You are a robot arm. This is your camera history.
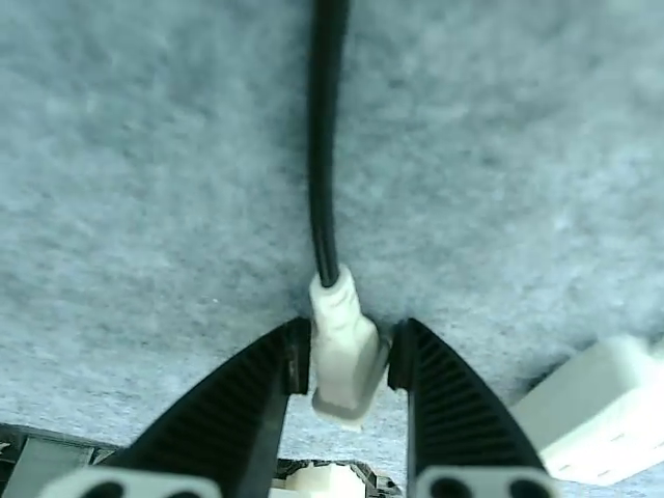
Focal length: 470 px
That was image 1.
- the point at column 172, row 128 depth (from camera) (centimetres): 7.8
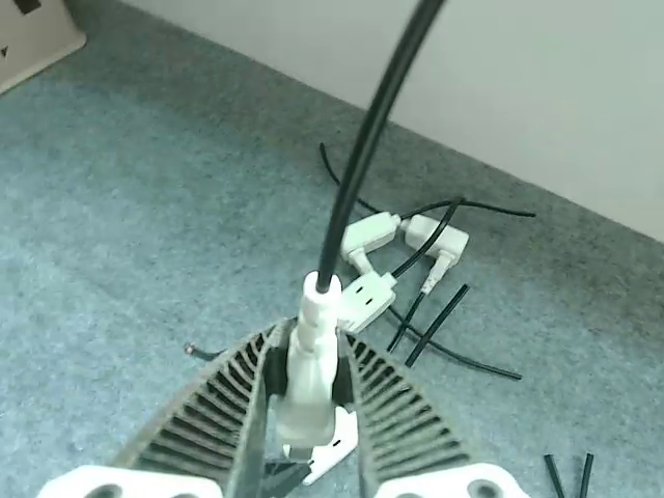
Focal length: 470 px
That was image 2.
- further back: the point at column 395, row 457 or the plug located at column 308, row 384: plug located at column 308, row 384
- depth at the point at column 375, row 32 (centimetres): 41.5
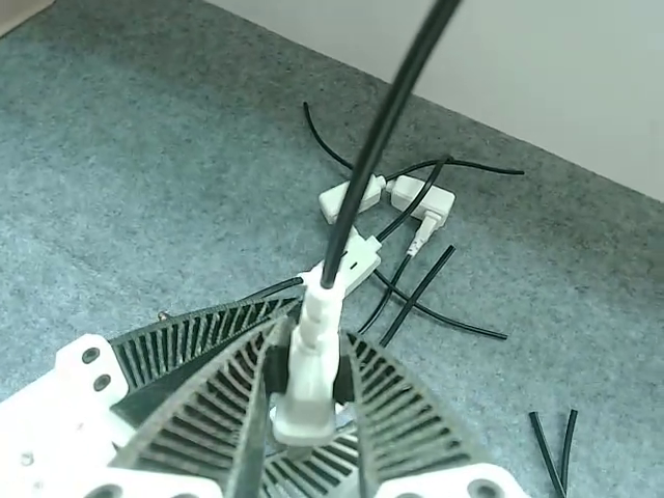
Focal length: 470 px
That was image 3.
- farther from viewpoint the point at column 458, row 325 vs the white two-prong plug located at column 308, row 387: point at column 458, row 325
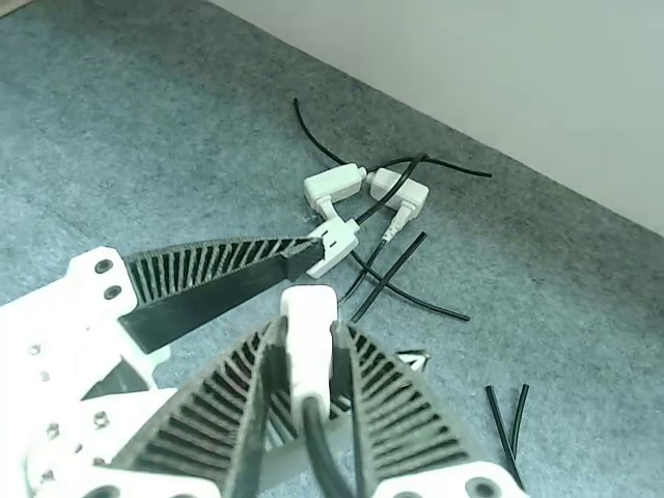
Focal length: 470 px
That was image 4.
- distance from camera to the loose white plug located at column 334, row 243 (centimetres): 38.8
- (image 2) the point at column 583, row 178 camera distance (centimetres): 42.1
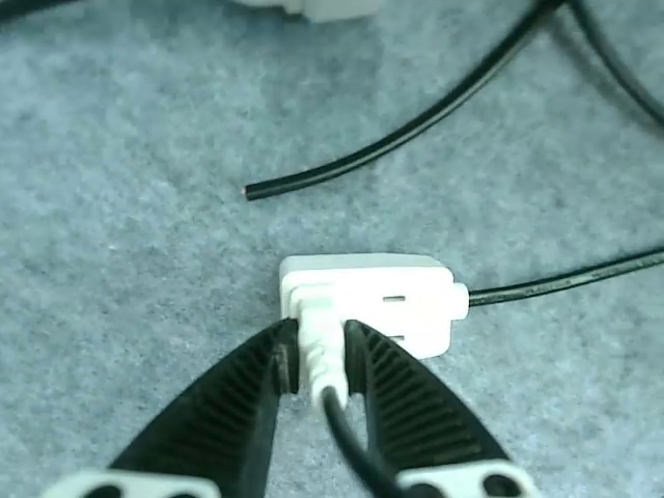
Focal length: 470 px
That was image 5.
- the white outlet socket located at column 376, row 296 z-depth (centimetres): 13.2
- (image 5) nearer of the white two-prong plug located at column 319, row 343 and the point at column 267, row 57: white two-prong plug located at column 319, row 343
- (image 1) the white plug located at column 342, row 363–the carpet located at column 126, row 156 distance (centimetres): 6.8
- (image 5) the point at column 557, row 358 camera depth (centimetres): 16.9
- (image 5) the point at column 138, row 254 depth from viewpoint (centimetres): 15.2
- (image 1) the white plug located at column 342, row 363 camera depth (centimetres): 11.6
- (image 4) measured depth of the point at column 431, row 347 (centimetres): 38.3
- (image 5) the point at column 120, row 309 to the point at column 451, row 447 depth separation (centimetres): 7.0
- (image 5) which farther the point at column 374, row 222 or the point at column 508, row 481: point at column 374, row 222
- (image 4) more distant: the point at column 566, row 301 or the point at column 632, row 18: point at column 566, row 301
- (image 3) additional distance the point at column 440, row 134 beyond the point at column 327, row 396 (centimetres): 32.9
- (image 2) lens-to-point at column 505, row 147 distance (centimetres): 44.0
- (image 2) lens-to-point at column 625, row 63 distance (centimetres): 32.6
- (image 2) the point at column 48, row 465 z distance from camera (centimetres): 32.4
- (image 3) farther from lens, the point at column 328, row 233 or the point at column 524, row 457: point at column 328, row 233
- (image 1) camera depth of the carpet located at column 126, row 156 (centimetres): 8.4
